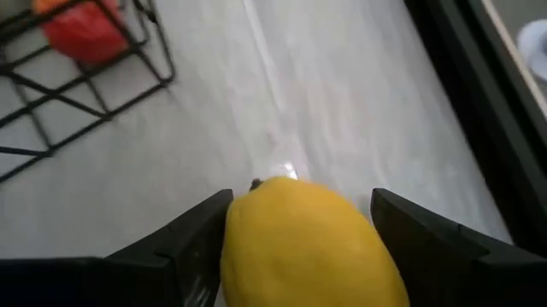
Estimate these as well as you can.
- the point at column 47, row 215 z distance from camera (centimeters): 12.5
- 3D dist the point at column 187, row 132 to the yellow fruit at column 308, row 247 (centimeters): 8.7
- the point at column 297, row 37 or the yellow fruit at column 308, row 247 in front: yellow fruit at column 308, row 247
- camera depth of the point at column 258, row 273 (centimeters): 7.9
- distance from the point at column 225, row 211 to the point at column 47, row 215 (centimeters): 9.4
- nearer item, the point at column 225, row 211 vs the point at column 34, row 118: point at column 225, row 211
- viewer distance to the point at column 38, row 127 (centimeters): 13.7
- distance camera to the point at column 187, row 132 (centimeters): 13.7
